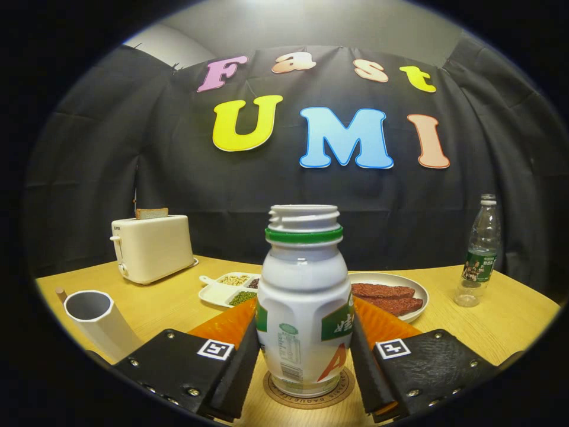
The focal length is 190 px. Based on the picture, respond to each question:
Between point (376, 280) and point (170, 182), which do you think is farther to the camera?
point (170, 182)

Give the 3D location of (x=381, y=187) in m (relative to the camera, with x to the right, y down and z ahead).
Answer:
(0.332, -0.106, 0.608)

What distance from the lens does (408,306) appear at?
23.5 cm

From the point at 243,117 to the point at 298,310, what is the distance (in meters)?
0.85

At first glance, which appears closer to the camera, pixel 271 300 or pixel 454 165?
pixel 271 300

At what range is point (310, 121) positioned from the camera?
0.66 m

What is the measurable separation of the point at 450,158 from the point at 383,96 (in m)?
0.41

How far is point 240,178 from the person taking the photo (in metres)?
0.72

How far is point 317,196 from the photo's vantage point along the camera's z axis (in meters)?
0.66

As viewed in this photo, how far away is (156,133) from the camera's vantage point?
33.69 inches

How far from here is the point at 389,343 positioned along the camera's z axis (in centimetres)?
6.0

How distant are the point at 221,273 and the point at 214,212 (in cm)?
33.1

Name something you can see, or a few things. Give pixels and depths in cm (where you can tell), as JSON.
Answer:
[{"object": "white juice bottle", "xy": [304, 308], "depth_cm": 8.2}, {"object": "round cork coaster", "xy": [279, 396]}, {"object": "white faceted cup", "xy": [96, 323]}, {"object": "clear water bottle", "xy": [480, 252]}, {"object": "white toaster", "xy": [152, 248], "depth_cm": 40.9}]

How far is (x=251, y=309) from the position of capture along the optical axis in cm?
11.8

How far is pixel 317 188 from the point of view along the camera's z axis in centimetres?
65.8

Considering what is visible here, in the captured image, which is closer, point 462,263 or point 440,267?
point 440,267

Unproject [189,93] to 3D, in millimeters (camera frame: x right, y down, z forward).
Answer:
(-579, -793, 816)

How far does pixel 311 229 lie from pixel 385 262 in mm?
649
